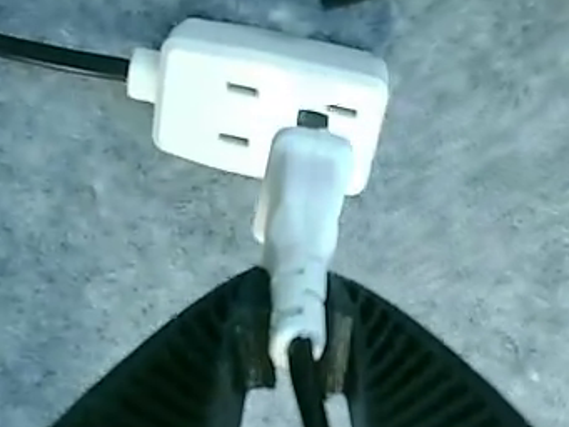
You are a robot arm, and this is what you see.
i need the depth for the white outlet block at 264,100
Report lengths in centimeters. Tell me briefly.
The z-distance from the camera to the white outlet block at 264,100 is 17.3 centimeters.
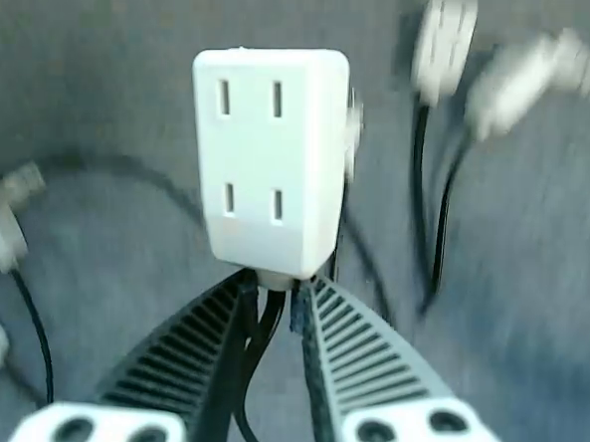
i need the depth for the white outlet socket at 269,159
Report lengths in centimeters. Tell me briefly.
The z-distance from the camera to the white outlet socket at 269,159 is 10.4 centimeters.
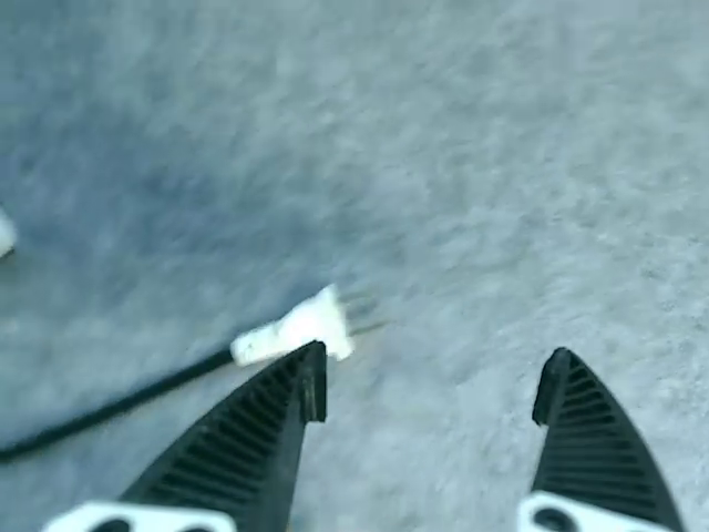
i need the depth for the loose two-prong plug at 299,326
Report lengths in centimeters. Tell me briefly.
The z-distance from the camera to the loose two-prong plug at 299,326 is 18.4 centimeters.
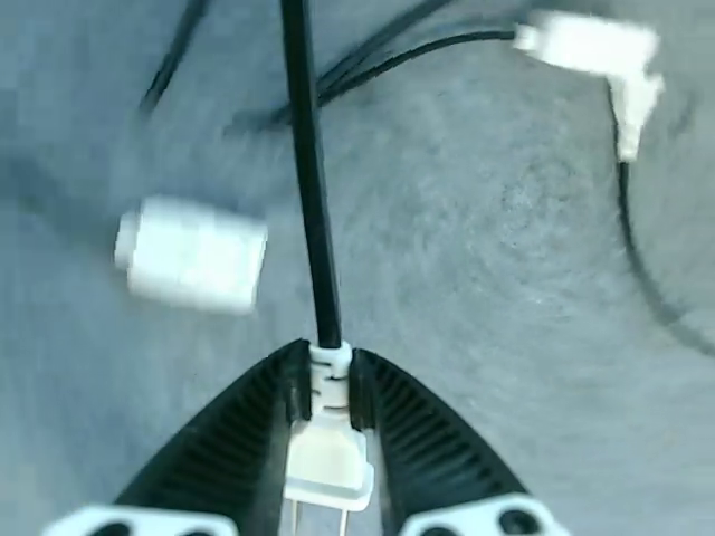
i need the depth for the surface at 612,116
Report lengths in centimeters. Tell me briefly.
The z-distance from the camera to the surface at 612,116 is 26.5 centimeters.
